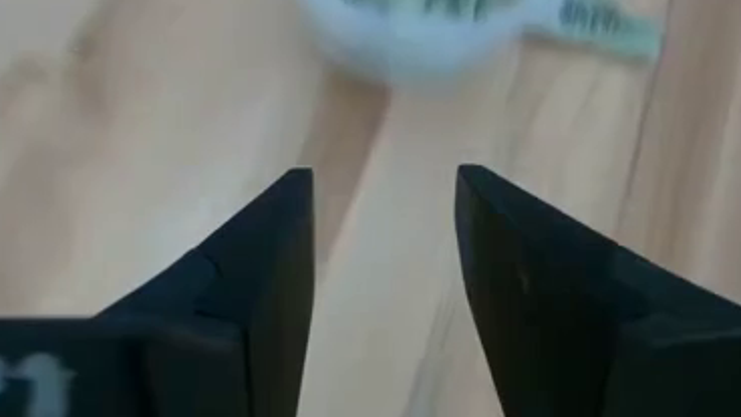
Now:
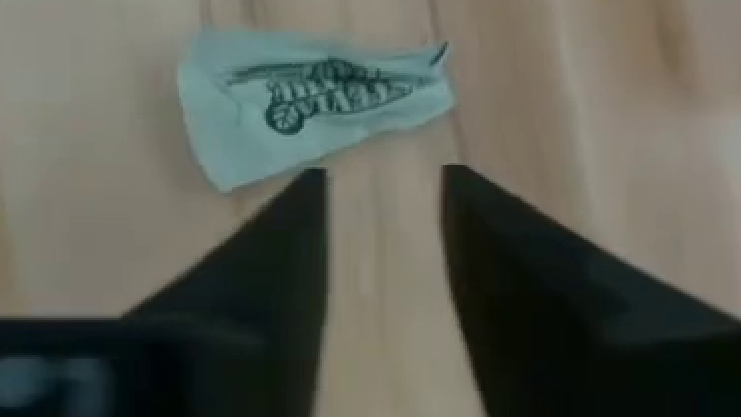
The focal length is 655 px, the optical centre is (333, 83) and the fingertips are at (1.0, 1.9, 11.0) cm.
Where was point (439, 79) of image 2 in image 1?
[655, 37]
